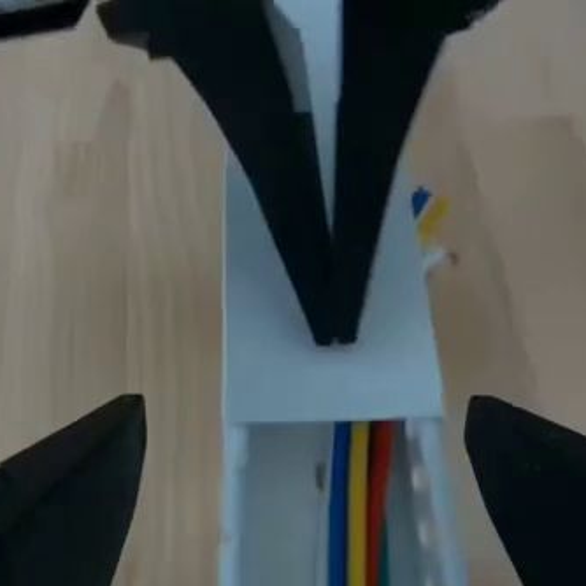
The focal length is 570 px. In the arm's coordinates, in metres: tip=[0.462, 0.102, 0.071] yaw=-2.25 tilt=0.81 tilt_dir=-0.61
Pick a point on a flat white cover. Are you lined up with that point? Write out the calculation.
Flat white cover: pixel (334, 358)
Spot straight below the gripper: (314, 482)
Gap right in the image ≈ 0.005 m
Gap up in the image ≈ 0.019 m
Image right, in the arm's axes = (cos(yaw), sin(yaw)) = (cos(-2.25), sin(-2.25)) = (-0.628, -0.778)
Image up, in the arm's axes = (-sin(yaw), cos(yaw)) = (0.778, -0.628)
Move = gap right * image right + gap up * image up = 0.005 * (-0.628, -0.778) + 0.019 * (0.778, -0.628) = (0.012, -0.016) m
New position = tip + move = (0.462, 0.102) + (0.012, -0.016) = (0.474, 0.086) m
Distance to move = sqrt(0.012^2 + (-0.016)^2) = 0.02000 m
Lined up (within 0.02 m)? 0.02000 >= 0.02, so no
